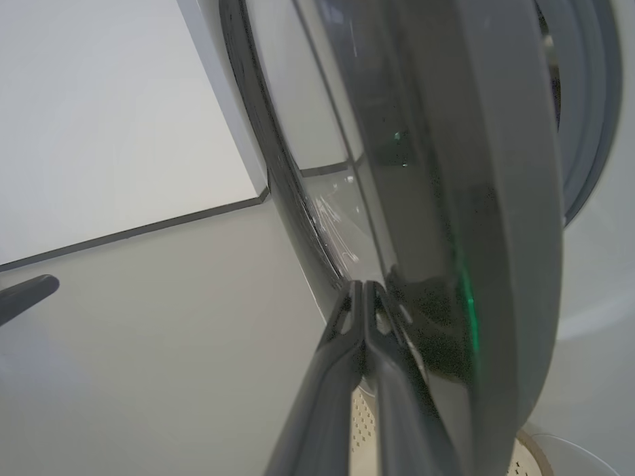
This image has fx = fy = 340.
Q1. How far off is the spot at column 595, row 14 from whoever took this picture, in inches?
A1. It's roughly 5.9 inches from the lens.

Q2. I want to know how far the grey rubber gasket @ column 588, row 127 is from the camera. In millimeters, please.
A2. 177 millimeters from the camera.

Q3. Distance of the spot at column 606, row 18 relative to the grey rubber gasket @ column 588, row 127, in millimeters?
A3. About 57 millimeters, straight-line.

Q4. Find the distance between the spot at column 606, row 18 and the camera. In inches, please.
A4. About 5.8 inches from the camera.

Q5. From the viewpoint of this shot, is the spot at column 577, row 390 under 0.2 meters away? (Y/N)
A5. N

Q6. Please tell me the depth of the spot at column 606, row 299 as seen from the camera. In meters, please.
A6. Estimated at 0.204 meters.

